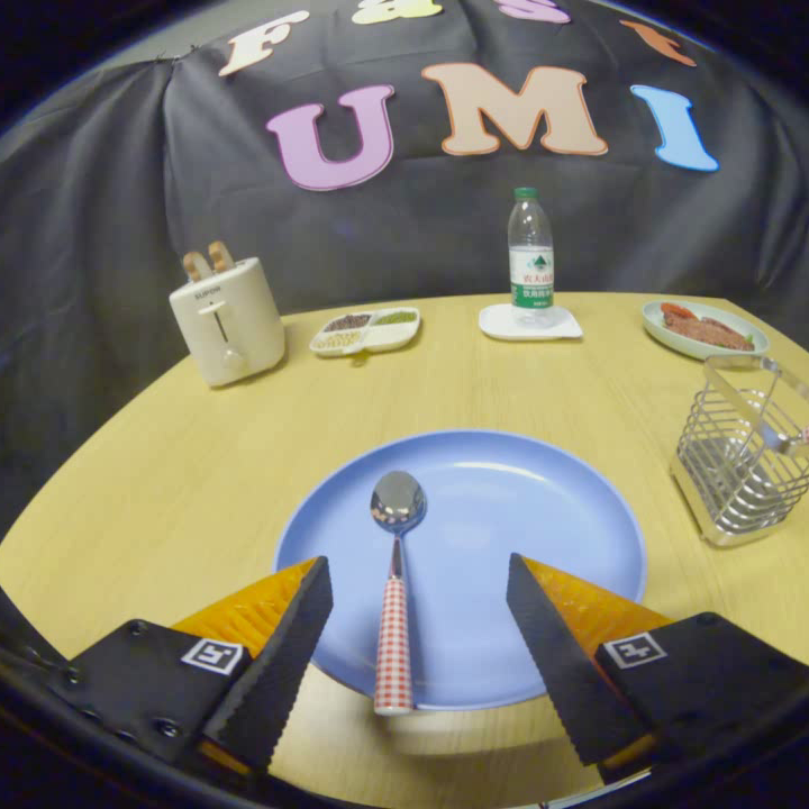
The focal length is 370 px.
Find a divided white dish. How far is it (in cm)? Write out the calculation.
Pixel: (365, 332)
Edge pixels: (311, 340), (420, 324)
Size in the image = √((420 − 311)² + (340 − 324)²) = 110 px
Actual size ≈ 16.6 cm
Distance from the camera = focal length × actual size / size in the image = 370 × 16.6 / 110 = 55.8 cm
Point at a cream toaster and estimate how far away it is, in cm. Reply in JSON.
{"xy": [227, 320], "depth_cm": 42.0}
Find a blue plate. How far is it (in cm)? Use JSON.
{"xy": [530, 528], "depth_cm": 21.3}
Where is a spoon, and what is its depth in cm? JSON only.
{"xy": [394, 584], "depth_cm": 16.9}
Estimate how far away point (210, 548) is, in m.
0.23
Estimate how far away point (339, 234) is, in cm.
69.5
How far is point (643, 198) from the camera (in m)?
0.54
